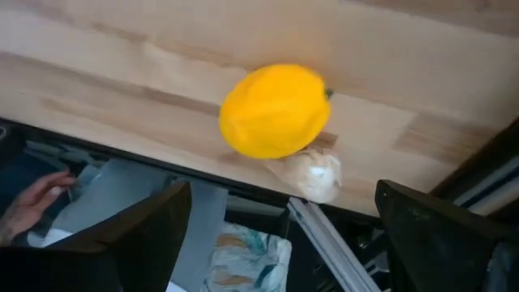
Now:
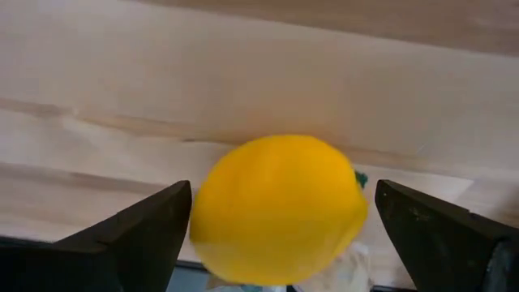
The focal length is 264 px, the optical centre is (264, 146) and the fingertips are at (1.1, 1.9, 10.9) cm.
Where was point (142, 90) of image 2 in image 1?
[200, 26]
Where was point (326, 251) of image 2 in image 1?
[298, 135]
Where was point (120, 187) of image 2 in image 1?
[177, 102]
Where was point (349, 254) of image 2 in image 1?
[323, 158]
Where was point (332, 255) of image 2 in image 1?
[302, 140]
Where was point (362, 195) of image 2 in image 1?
[327, 102]
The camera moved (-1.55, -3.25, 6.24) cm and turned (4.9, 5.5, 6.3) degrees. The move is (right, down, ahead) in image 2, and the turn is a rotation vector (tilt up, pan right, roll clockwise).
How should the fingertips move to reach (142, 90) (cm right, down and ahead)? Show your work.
Same point in image 1: (200, 26)
Lens distortion: small
Without the rotation = (200, 26) rotated by (-4.9, -5.5, -6.3) degrees = (163, 58)
Parallax in y = 58 - 90 = -32 px
Pixels from centre = 58 - 146 = -88 px
Depth = (focal length × move down - pixels from centre × move ahead) / parallax = (264 × (-3.25) - (-88) × 6.24) / (-32) = (-858 - (-549.12)) / (-32) = -308.88 / (-32) = 9.7 cm
Right of the camera = (x - centre x) × depth / focal length = (142 - 264) × 9.7 / 264 = -4.5 cm
Down from the camera = (y - centre y) × depth / focal length = (90 - 146) × 9.7 / 264 = -2.1 cm
Offset = (right, down, depth) - fingertips = (-4.5, -2.1, 9.7) - (1.1, 1.9, 10.9) = (-5.6, -4.0, -1.2) cm
Between the fingers? no
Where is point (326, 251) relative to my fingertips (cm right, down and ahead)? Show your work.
Same point in image 1: (298, 135)
Lens distortion: small
Without the rotation = (298, 135) rotated by (-4.9, -5.5, -6.3) degrees = (272, 155)
Parallax in y = 155 - 251 = -96 px
Pixels from centre = 155 - 146 = 9 px
Depth = (focal length × move down - pixels from centre × move ahead) / parallax = (264 × (-3.25) - 9 × 6.24) / (-96) = (-858 - 56.16) / (-96) = -914.16 / (-96) = 9.5 cm
Right of the camera = (x - centre x) × depth / focal length = (326 - 264) × 9.5 / 264 = 2.2 cm
Down from the camera = (y - centre y) × depth / focal length = (251 - 146) × 9.5 / 264 = 3.8 cm
Offset = (right, down, depth) - fingertips = (2.2, 3.8, 9.5) - (1.1, 1.9, 10.9) = (1.1, 1.9, -1.4) cm
Between the fingers? maybe
